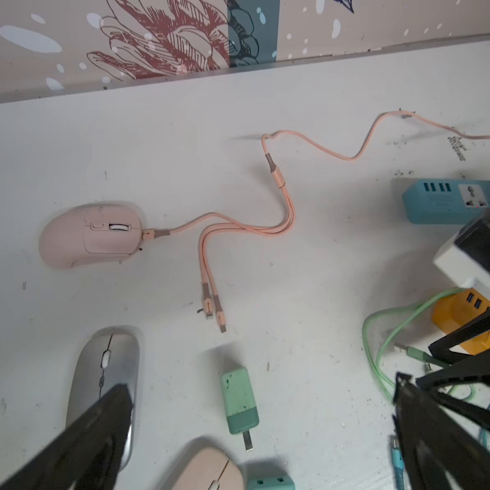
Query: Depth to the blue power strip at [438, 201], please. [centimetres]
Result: 35.8 centimetres
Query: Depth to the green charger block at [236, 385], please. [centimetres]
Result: 24.4 centimetres
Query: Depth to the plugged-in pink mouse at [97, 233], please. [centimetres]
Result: 29.2 centimetres
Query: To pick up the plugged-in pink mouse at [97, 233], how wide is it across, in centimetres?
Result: 5.8 centimetres
